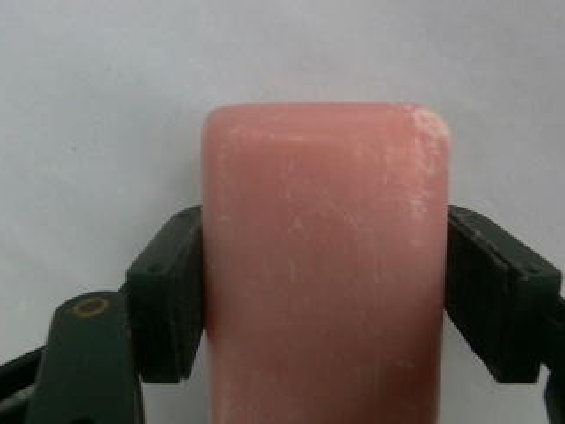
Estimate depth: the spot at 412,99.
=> 100 mm
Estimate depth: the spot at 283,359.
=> 75 mm
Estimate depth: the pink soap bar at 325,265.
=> 73 mm
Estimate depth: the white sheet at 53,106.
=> 104 mm
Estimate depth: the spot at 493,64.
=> 98 mm
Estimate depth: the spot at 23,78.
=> 103 mm
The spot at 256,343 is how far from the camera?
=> 75 mm
